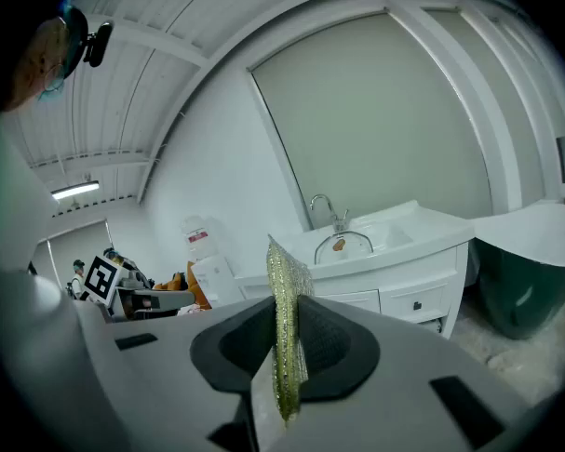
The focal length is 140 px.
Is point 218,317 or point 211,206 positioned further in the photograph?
point 211,206

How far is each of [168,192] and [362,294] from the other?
2.82 m

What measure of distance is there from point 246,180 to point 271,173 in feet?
0.86

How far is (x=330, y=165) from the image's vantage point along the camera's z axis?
965 mm

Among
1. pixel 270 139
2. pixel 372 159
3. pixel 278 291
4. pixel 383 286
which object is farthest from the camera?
pixel 270 139

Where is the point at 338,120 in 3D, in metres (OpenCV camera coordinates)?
(0.407, -0.787, 0.855)

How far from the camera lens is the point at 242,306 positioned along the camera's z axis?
8.2 centimetres

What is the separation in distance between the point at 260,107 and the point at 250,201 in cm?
83.8

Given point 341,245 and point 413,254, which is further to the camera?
point 341,245

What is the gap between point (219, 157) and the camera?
1.25m

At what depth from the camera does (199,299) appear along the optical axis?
5.004 feet

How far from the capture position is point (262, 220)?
1.19 metres

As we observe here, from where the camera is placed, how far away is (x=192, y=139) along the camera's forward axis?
4.647 feet

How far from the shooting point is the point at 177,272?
257.5 cm

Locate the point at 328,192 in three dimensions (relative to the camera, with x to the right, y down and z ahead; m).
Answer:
(0.347, -0.253, 1.024)

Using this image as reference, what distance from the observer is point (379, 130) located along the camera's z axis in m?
0.75

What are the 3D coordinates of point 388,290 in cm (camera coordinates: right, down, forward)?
(36.5, 22.4, 38.6)

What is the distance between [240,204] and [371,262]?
1135 mm

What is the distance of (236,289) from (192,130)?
6.652ft

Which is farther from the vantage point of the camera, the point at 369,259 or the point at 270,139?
the point at 270,139

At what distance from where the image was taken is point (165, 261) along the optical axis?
2842 millimetres

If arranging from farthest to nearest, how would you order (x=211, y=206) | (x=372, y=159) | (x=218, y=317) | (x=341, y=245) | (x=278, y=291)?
(x=211, y=206) > (x=372, y=159) > (x=341, y=245) > (x=278, y=291) > (x=218, y=317)

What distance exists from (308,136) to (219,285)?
165.8cm
